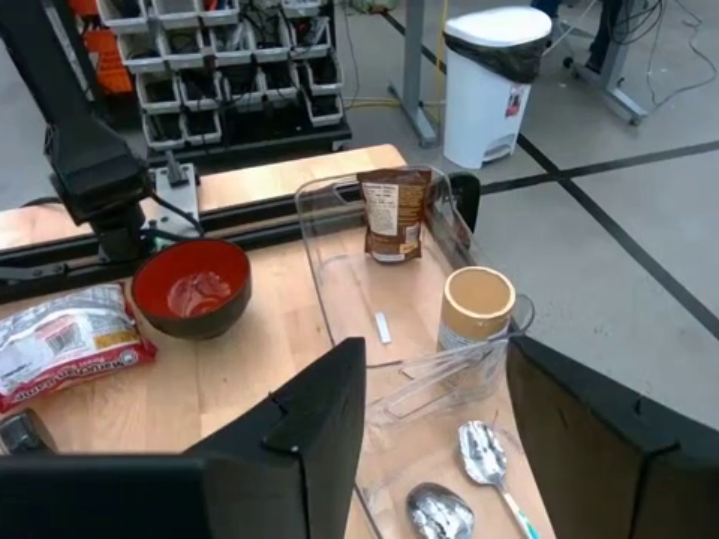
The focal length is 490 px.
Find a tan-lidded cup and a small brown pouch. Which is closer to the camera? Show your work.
Tan-lidded cup: pixel (478, 304), depth: about 39.8 cm
Small brown pouch: pixel (394, 214), depth: about 53.2 cm
Comparison: 39.8 < 53.2
Answer: tan-lidded cup
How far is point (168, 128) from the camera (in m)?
2.078
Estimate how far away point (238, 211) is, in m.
0.625
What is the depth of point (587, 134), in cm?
254.3
